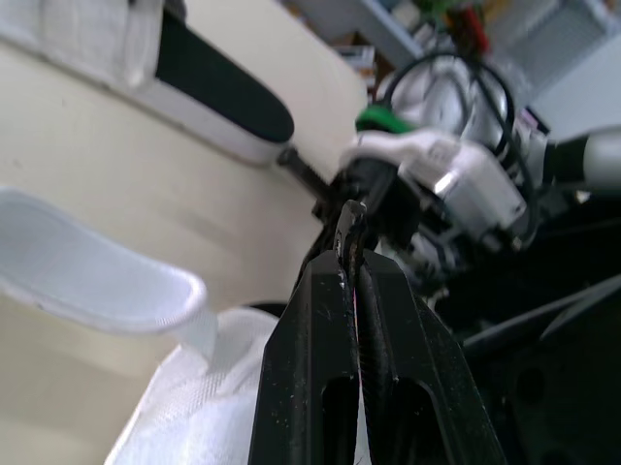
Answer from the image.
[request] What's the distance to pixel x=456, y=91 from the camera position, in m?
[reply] 0.223 meters
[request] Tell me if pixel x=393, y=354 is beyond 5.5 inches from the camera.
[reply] no
